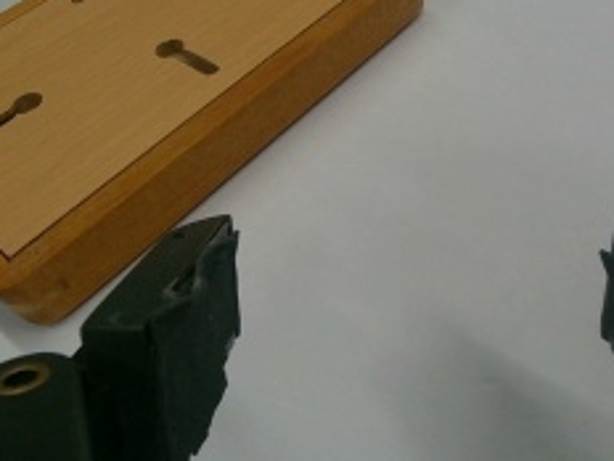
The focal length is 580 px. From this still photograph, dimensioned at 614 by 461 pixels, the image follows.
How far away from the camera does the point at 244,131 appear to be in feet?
0.58

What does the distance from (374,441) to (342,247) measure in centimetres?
5.4

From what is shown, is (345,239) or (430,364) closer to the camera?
(430,364)

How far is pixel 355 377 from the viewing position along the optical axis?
14.0 cm

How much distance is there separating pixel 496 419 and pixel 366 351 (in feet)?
0.11

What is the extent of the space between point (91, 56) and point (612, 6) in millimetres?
186

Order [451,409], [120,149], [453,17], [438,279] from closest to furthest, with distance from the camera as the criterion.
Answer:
1. [451,409]
2. [438,279]
3. [120,149]
4. [453,17]

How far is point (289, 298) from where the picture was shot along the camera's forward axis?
0.16 m

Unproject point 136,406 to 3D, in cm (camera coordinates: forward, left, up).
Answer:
(7.1, 2.0, -2.1)

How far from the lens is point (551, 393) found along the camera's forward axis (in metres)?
0.13

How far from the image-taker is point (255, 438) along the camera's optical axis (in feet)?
0.45

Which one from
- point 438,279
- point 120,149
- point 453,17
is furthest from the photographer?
point 453,17

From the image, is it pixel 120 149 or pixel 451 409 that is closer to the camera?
pixel 451 409

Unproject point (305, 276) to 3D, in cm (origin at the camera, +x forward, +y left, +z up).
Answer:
(16.0, 0.0, -1.3)

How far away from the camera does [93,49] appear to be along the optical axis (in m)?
0.20

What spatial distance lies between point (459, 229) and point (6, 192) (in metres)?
0.13

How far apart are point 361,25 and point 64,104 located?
98 millimetres

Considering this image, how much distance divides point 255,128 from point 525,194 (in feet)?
0.27

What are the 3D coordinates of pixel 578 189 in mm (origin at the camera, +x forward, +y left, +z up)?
(157, -78, 12)

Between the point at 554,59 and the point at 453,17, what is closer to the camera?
the point at 554,59

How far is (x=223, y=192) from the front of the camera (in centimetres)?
18.4

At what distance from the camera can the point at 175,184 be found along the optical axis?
170 mm

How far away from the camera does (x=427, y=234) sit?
15.9cm
